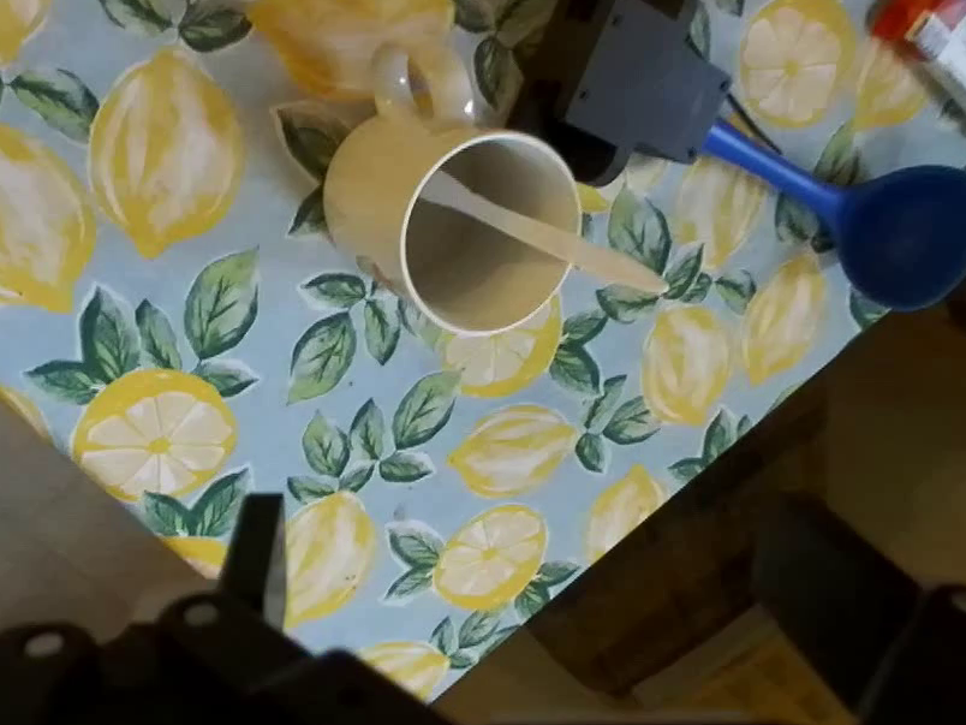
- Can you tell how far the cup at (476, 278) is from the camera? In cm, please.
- 39.9 cm.
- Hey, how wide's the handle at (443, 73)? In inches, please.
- 1.2 in.
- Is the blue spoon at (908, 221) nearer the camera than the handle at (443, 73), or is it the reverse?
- The handle.
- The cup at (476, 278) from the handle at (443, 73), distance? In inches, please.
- 3.6 in.
